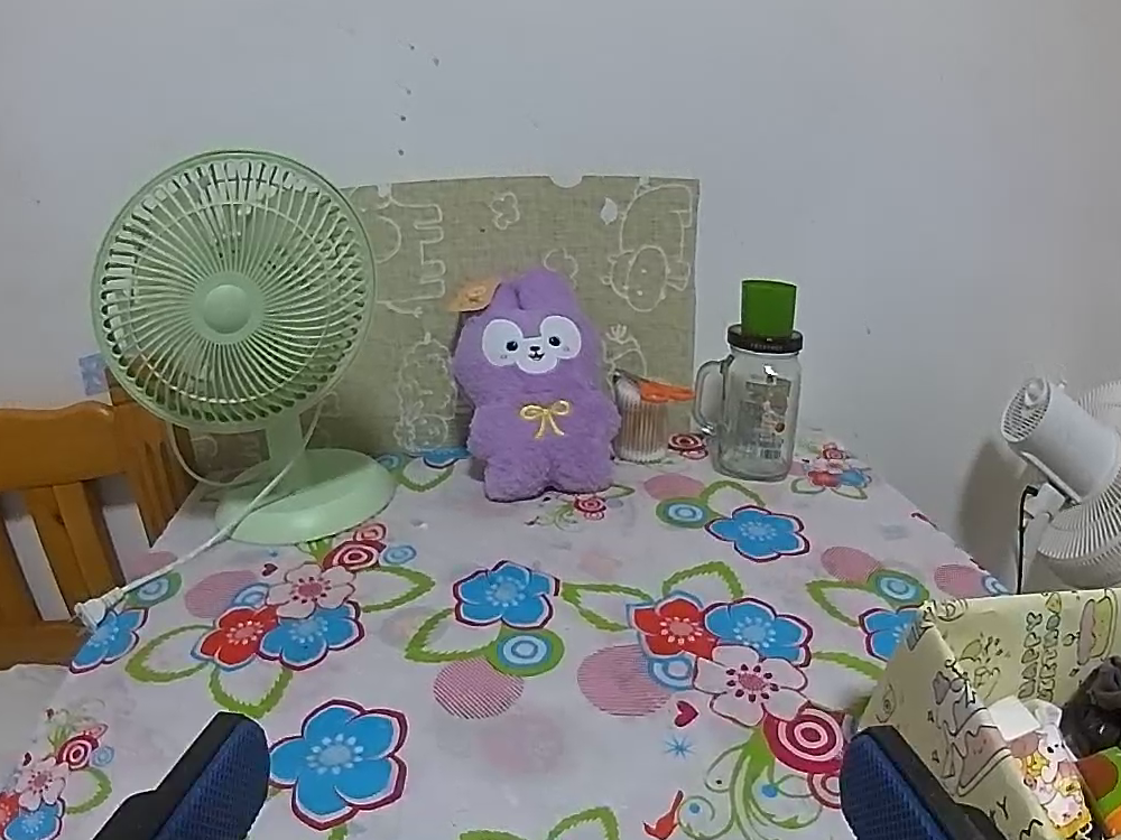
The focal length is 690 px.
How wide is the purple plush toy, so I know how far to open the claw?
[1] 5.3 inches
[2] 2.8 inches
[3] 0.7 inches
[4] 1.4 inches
[1] 5.3 inches
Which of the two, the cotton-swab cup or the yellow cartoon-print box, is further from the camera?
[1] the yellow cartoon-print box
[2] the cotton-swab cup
[2] the cotton-swab cup
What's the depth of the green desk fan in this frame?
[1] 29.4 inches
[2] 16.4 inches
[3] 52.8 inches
[2] 16.4 inches
